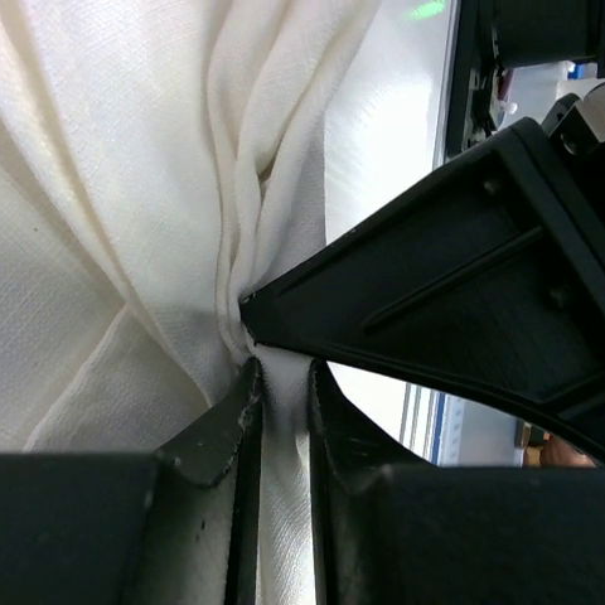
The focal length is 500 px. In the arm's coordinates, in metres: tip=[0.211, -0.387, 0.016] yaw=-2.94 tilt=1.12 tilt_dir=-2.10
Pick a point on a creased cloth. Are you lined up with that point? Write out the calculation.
Creased cloth: at (100, 169)
Going straight down, the gripper lands at: (282, 366)
Error right in the image ≈ -0.054 m
Error up in the image ≈ 0.053 m
Image right, in the arm's axes = (cos(yaw), sin(yaw)) = (cos(-2.94), sin(-2.94)) = (-0.980, -0.200)
Image up, in the arm's axes = (-sin(yaw), cos(yaw)) = (0.200, -0.980)
Move = error right × image right + error up × image up = -0.054 × (-0.980, -0.200) + 0.053 × (0.200, -0.980) = (0.064, -0.041) m
Goal = tip + move = (0.211, -0.387) + (0.064, -0.041) = (0.275, -0.428) m
Distance to move = √(0.064² + (-0.041)²) = 0.076 m
Lined up (within 0.02 m)? 0.076 ≥ 0.02, so no
